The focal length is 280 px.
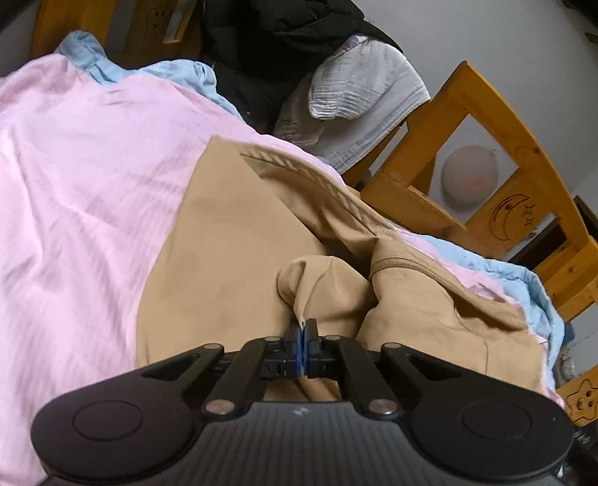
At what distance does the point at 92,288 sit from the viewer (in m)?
0.111

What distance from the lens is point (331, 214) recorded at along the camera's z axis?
0.196m

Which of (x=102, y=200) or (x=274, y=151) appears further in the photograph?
(x=274, y=151)

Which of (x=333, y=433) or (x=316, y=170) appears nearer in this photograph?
(x=333, y=433)

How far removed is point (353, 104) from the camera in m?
0.620

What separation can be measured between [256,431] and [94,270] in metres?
0.122

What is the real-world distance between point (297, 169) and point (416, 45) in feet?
6.119

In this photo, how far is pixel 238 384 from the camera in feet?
0.227

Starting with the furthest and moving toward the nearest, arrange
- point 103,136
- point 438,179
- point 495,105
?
point 438,179 → point 495,105 → point 103,136

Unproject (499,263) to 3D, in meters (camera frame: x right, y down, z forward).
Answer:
(0.371, 0.009, 0.425)

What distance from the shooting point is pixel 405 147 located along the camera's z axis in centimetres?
33.3

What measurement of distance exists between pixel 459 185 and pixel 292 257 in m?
2.141

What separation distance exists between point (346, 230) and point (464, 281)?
0.256m

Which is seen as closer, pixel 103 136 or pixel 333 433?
pixel 333 433

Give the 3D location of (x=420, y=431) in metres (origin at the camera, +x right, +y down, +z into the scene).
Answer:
(0.025, 0.037, 0.047)

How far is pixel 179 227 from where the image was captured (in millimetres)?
145

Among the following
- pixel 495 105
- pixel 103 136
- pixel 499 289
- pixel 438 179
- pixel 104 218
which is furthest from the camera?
pixel 438 179

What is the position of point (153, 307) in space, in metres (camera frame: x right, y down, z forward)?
(-0.074, 0.025, 0.122)

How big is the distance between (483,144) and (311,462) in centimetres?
232.2

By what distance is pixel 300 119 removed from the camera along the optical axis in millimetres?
658

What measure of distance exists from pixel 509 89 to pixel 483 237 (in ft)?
6.245

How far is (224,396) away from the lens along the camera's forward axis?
0.206 ft

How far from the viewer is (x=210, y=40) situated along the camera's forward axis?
44.3cm
